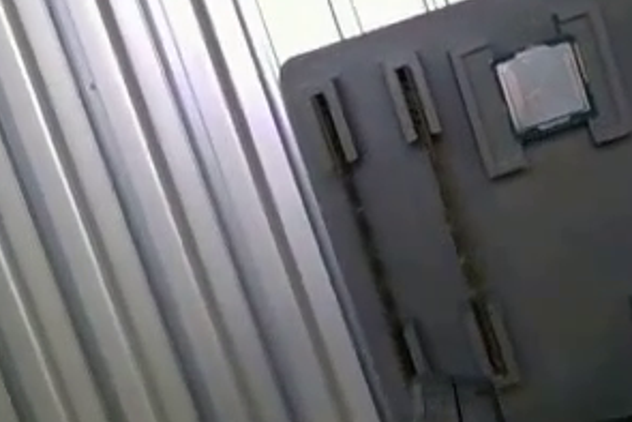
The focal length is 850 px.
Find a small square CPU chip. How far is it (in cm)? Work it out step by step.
Pixel: (543, 88)
Opposite edges: (531, 48), (556, 128)
Size in pixels = sqrt((556 - 531)^2 + (128 - 48)^2) = 84 px
Actual size ≈ 3.4 cm
Depth = focal length * actual size / size in pixels = 850 * 3.4 / 84 = 34.4 cm
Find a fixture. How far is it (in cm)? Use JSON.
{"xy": [603, 230], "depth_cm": 36.5}
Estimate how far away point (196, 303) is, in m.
0.380
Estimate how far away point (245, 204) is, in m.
0.375
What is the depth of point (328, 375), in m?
0.382
